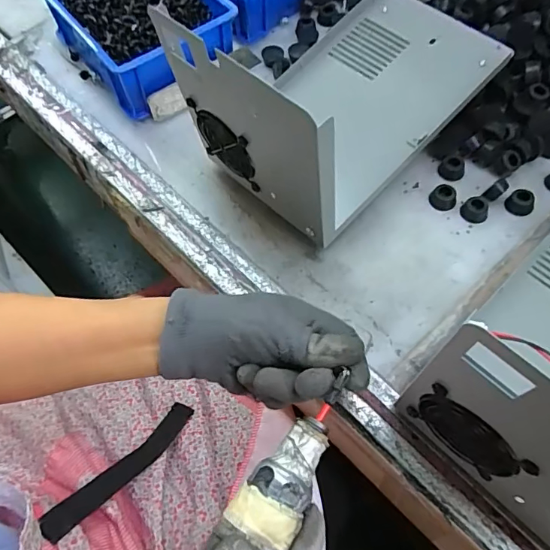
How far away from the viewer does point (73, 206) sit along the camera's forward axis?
143.4 cm

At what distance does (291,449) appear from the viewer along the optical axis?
0.890ft

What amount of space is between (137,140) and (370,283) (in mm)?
288

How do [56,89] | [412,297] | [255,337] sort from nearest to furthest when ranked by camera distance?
[255,337]
[412,297]
[56,89]

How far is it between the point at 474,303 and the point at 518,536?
179 millimetres

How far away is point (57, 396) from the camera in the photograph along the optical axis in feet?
1.553

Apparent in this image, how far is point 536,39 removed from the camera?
0.483m

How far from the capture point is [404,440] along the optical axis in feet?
1.129

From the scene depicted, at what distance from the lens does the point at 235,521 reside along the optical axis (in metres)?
0.252

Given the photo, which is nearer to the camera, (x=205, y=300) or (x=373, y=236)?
(x=205, y=300)

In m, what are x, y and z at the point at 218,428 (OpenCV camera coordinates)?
(-0.060, 0.164, 0.486)

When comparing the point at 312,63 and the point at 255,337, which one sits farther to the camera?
the point at 312,63

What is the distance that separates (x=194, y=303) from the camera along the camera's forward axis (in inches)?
12.38

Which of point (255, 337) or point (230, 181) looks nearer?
point (255, 337)

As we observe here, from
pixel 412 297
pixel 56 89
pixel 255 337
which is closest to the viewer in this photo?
pixel 255 337

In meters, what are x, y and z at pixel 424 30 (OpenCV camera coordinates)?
(0.150, -0.243, 0.502)

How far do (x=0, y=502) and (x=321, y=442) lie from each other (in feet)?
0.596

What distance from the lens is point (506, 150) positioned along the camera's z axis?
18.07 inches

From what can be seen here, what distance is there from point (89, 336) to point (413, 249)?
0.282 meters

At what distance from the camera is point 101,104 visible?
53.5 cm

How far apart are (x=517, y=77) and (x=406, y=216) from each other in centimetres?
18.3

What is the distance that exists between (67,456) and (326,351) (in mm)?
270

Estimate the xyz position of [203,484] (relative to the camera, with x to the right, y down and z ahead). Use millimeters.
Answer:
(-64, 189, 408)
